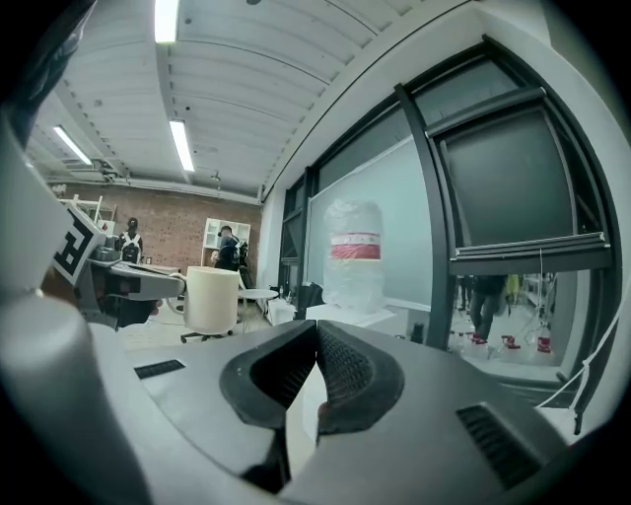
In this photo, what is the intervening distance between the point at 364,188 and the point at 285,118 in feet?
4.844

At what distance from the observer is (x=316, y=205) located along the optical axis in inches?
79.01

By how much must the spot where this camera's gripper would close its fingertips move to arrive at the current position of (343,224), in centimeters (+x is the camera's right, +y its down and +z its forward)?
(10.8, -14.3, 45.3)

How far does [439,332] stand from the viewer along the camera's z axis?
0.587 meters

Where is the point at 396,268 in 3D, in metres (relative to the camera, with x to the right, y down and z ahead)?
(0.555, 0.146, 0.961)

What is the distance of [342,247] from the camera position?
1.840 ft

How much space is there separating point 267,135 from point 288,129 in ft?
1.129

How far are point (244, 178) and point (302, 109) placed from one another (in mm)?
2146

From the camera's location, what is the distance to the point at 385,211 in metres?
1.080

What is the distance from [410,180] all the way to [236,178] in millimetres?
3446

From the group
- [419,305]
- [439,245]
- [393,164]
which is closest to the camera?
[439,245]

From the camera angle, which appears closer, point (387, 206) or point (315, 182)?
point (387, 206)

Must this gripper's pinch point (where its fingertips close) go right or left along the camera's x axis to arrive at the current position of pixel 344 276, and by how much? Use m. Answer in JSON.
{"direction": "right", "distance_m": 0.108}

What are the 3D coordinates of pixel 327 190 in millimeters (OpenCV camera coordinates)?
(134, -718, 1803)

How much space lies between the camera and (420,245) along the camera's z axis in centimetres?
83.0

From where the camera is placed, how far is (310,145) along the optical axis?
1.811m

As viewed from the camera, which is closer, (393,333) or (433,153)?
(393,333)

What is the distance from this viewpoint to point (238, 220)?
342.1 centimetres

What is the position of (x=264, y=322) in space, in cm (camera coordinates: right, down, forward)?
(-87.7, 124.3, 226.5)

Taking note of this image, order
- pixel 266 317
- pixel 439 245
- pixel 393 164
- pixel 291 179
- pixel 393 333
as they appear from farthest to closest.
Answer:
pixel 291 179 → pixel 266 317 → pixel 393 164 → pixel 439 245 → pixel 393 333

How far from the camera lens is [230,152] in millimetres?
2152

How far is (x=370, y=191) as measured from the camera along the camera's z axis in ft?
3.997

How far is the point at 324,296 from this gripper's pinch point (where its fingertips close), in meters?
0.505

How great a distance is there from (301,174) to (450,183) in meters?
2.320

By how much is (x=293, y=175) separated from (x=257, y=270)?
2300 millimetres

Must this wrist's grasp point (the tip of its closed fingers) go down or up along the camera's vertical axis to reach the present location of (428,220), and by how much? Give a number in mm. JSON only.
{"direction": "up", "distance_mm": 223}

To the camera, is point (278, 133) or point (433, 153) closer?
point (433, 153)
